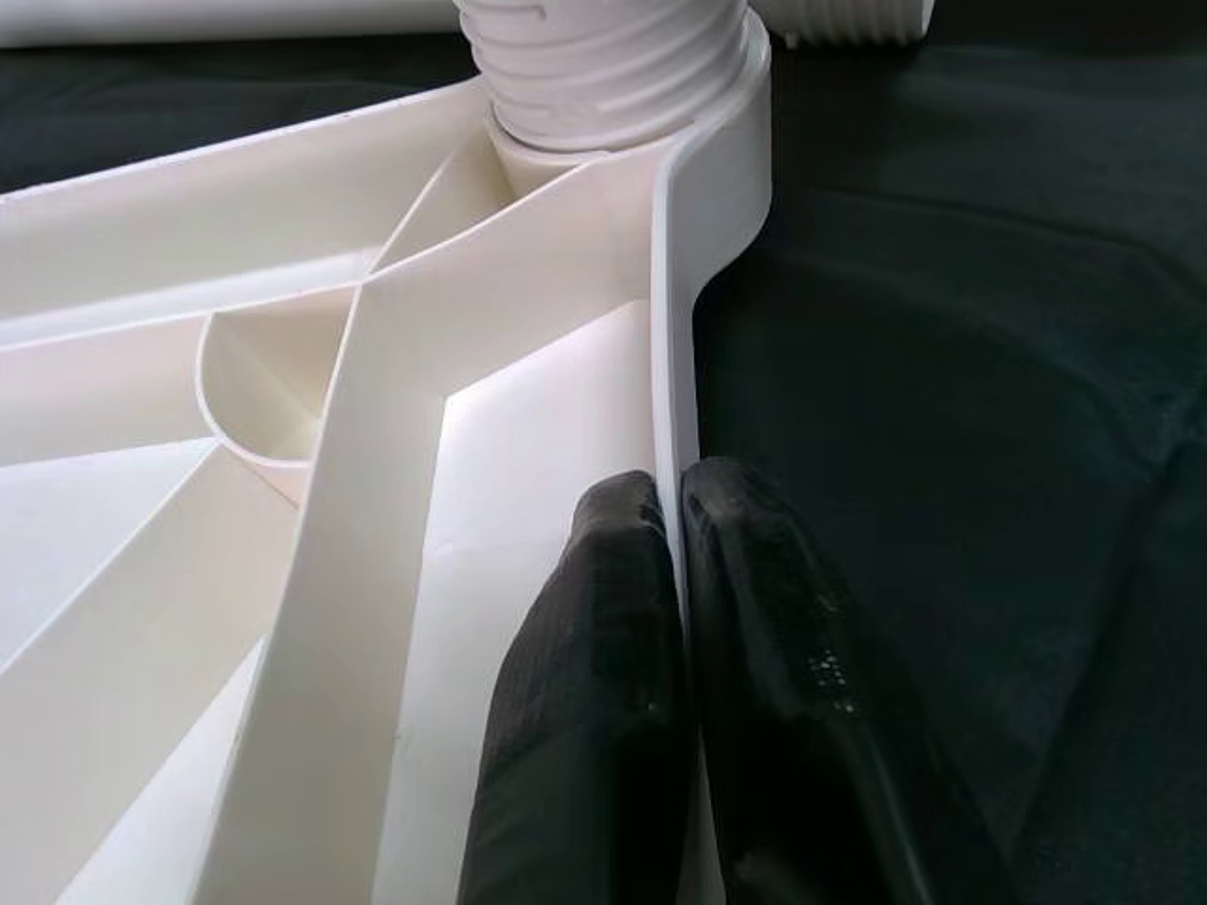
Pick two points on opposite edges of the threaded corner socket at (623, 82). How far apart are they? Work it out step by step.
True size ≈ 4.6 cm
Edges: (485, 82), (730, 82)
Apparent size = 730 - 485 = 245 px
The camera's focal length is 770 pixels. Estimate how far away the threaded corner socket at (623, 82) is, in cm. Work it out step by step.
Depth = focal length × true size / apparent size = 770 × 4.6 / 245 = 14.5 cm
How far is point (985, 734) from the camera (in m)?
0.10
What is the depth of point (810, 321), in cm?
15.6
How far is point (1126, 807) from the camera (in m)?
0.09
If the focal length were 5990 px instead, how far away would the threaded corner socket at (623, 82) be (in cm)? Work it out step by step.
Depth = focal length × true size / apparent size = 5990 × 4.6 / 245 = 112.5 cm
